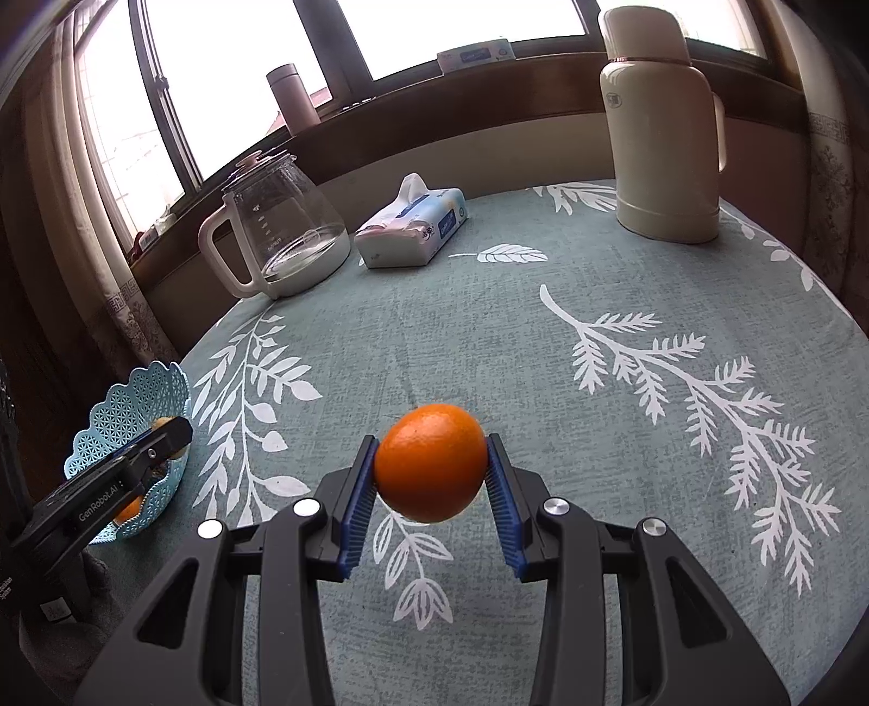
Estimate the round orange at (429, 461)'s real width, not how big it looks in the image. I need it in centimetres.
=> The true width of the round orange at (429, 461) is 3.5 cm.
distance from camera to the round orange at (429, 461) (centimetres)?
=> From the lens, the round orange at (429, 461) is about 9.7 cm away.
